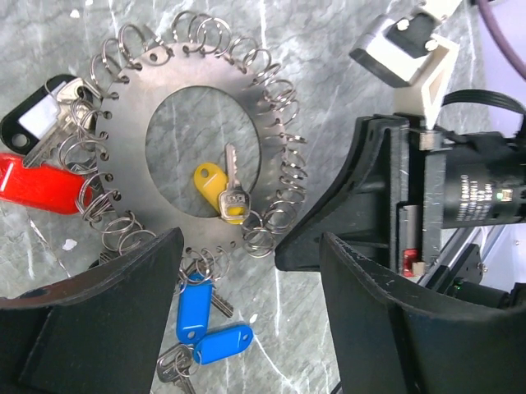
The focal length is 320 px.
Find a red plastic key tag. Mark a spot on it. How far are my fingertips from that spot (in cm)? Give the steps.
Where the fingertips would meet: pixel (249, 237), depth ≈ 14.9 cm
Red plastic key tag: pixel (46, 188), depth ≈ 15.8 cm
Ahead = object depth − fingertip depth = 15.8 − 14.9 = 0.9 cm
Right of the fingertips ≈ -10.1 cm
Down from the fingertips ≈ -2.3 cm
Distance = √(ahead² + right² + down²) = √(0.9² + (-10.1)² + (-2.3)²) = 10.4 cm
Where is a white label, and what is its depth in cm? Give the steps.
Position in the image: (39, 119)
Edges: (28, 130), (56, 102)
Size in pixels = √((56 − 28)² + (130 − 102)²) = 40 px
True size ≈ 1.9 cm
Distance = focal length × true size ÷ size in pixels = 320 × 1.9 ÷ 40 = 15.2 cm
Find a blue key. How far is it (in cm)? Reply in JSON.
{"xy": [219, 345], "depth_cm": 22.8}
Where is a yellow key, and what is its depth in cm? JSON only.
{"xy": [210, 180], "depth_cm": 21.6}
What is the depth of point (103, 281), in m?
0.09
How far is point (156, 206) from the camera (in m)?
0.20
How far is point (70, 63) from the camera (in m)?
0.17
